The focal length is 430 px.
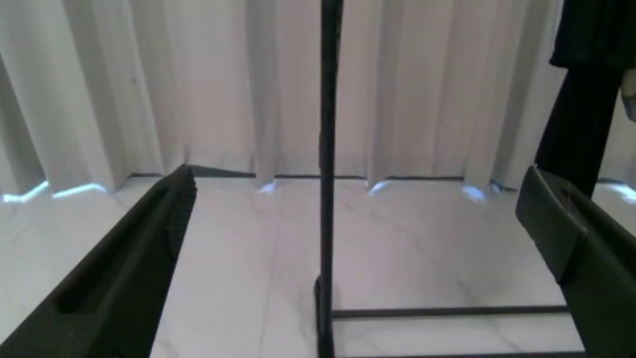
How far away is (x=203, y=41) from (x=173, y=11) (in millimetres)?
128

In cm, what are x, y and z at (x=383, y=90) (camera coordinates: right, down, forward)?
(23.0, -30.7, 150.7)

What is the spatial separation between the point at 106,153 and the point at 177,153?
0.802ft

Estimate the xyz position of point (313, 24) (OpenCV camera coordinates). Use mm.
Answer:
(-13, -505, 1424)

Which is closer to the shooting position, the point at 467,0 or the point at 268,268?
the point at 268,268

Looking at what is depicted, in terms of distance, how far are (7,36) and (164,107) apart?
0.488 metres

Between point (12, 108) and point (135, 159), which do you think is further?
point (135, 159)

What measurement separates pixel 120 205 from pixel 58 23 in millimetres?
587

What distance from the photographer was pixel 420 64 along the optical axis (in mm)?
1486

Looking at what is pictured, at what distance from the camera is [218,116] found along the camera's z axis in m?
1.570

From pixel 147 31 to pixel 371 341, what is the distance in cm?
118.5

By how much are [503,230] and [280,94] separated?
0.888 metres

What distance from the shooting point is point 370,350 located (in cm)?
96.1

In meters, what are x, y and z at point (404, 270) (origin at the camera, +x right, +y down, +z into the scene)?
(0.249, 0.262, 1.219)

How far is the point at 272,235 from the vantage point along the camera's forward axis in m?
1.330

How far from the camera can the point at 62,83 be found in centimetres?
139.8

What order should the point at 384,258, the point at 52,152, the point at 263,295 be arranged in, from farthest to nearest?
1. the point at 52,152
2. the point at 384,258
3. the point at 263,295

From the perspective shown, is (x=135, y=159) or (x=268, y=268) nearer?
(x=268, y=268)

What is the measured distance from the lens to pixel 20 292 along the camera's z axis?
1.088m

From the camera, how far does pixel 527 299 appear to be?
3.687ft

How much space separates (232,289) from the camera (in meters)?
1.118

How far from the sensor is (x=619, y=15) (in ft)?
1.789

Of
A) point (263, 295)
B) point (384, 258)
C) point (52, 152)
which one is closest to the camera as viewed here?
point (263, 295)
